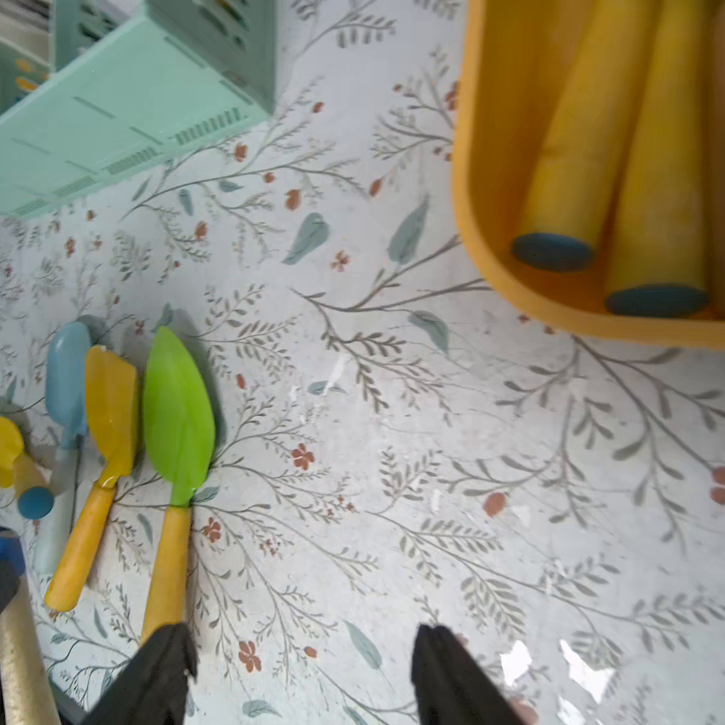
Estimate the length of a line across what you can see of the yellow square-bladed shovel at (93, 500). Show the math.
Real size ≈ 19.1 cm
Opposite edges: (77, 602), (118, 356)
Size in the image = √((118 − 77)² + (602 − 356)²) = 249 px
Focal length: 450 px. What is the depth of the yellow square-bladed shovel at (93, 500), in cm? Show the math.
Distance from the camera = focal length × real size ÷ size in the image = 450 × 19.1 ÷ 249 = 34.5 cm
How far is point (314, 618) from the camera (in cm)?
25.0
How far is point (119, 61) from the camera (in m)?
0.23
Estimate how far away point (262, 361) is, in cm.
27.4
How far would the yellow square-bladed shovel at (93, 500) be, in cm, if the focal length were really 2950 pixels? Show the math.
Distance from the camera = focal length × real size ÷ size in the image = 2950 × 19.1 ÷ 249 = 226.3 cm
